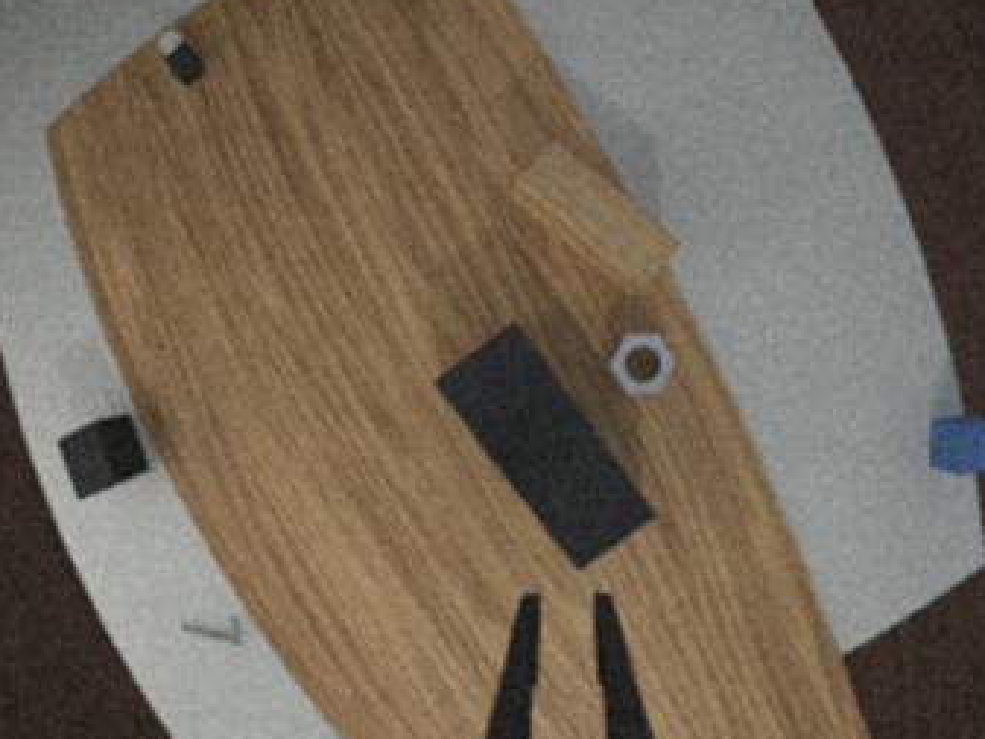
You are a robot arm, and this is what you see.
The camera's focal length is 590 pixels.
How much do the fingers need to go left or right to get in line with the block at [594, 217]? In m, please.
Right 0.012 m
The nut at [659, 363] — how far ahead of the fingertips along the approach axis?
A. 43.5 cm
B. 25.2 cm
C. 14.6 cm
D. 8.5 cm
C. 14.6 cm
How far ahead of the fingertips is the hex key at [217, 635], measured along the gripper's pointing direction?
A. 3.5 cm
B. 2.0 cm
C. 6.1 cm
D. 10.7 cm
D. 10.7 cm
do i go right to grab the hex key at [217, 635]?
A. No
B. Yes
A. No
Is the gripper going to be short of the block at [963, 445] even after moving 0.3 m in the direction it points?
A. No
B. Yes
A. No
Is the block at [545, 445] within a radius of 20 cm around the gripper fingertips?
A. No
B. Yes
B. Yes
